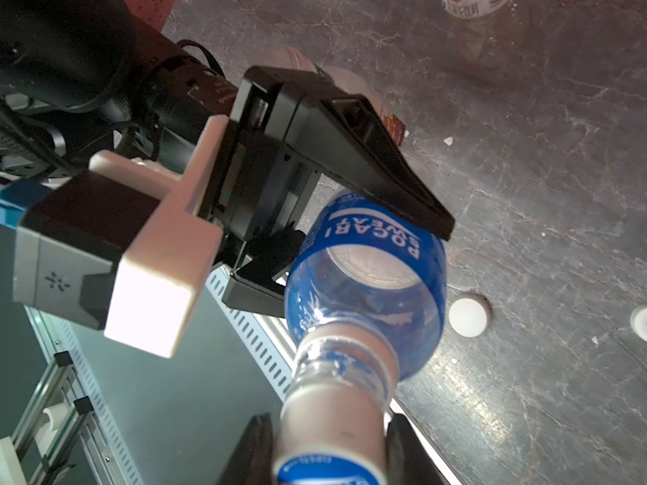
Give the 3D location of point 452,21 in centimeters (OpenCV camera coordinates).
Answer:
(13.7, -22.0, 38.4)

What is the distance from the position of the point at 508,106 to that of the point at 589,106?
0.067 m

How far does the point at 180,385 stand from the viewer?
1.969 feet

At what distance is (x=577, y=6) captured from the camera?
0.328 m

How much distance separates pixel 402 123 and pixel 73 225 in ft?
1.226

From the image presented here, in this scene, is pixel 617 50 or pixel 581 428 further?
pixel 581 428

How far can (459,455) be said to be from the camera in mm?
388

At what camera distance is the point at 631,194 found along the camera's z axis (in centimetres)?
31.2

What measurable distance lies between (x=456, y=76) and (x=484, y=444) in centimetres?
35.4

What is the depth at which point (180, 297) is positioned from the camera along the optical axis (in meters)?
0.097

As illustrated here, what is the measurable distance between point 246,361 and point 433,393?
26.1cm

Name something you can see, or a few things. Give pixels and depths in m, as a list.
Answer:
- blue-and-white cap (327, 475): 0.081 m

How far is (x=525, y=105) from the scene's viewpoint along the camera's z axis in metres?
0.350

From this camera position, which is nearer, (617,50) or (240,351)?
(617,50)

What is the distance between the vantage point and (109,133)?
0.190m

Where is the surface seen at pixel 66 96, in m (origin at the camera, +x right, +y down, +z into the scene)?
(-0.110, -0.058, 0.156)

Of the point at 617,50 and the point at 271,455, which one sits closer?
the point at 271,455

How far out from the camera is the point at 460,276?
0.384 metres
